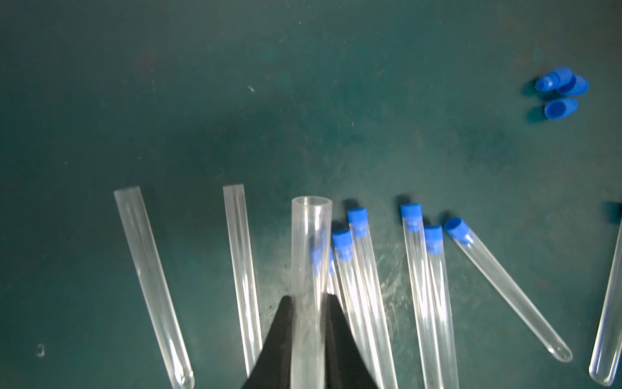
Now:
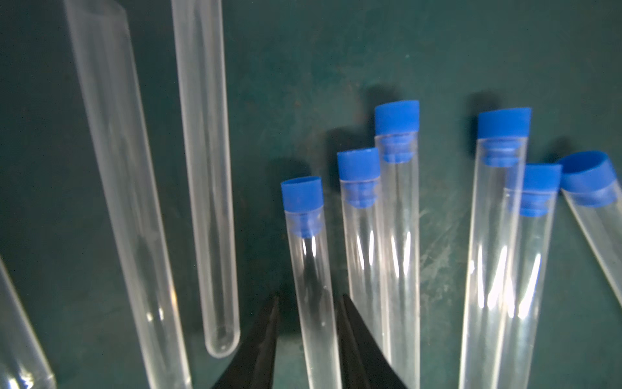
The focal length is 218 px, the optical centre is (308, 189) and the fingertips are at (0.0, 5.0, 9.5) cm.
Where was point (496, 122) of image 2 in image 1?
[407, 211]
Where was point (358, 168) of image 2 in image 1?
[342, 242]
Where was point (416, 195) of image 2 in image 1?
[373, 252]
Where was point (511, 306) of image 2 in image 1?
[437, 305]
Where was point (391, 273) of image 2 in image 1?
[369, 293]
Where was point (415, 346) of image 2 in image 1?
[386, 336]
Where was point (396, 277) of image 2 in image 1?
[372, 295]
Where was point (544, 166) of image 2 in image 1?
[433, 229]
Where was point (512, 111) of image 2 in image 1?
[413, 206]
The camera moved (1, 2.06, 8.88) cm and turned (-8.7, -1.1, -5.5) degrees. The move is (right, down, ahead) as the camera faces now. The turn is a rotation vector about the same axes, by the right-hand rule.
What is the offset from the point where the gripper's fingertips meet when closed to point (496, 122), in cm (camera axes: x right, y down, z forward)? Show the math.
In image 1: (407, 211)
Lens distortion: small
Without the rotation = (407, 211) rotated by (8.7, 1.1, 5.5) degrees = (410, 188)
Shift in x = 410 − 496 = -86 px
Pixels from centre = 410 − 308 = 102 px
Depth = (focal length × move right − pixels from centre × move ahead) / shift = (218 × 1 − 102 × 8.88) / (-86) = (218 − 905.76) / (-86) = -687.76 / (-86) = 8.0 cm
Right of the camera ≈ 6.9 cm
Down from the camera ≈ -2.3 cm
From the fingertips = (right, down, depth) − fingertips = (6.9, -2.3, 8.0) − (0.0, 5.0, 9.5) = (6.9, -7.3, -1.5) cm
Between the fingers? no
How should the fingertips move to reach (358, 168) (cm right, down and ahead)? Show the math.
In image 1: (342, 242)
Lens distortion: small, but non-square pixels can throw off triangulation
Depth ≈ 7.8 cm
Right of the camera = (x − centre x) × depth / focal length = (358 − 308) × 7.8 / 218 = 1.8 cm
Down from the camera = (y − centre y) × depth / focal length = (168 − 189) × 7.8 / 218 = -0.8 cm
From the fingertips = (right, down, depth) − fingertips = (1.8, -0.8, 7.8) − (0.0, 5.0, 9.5) = (1.8, -5.8, -1.7) cm
Between the fingers? no
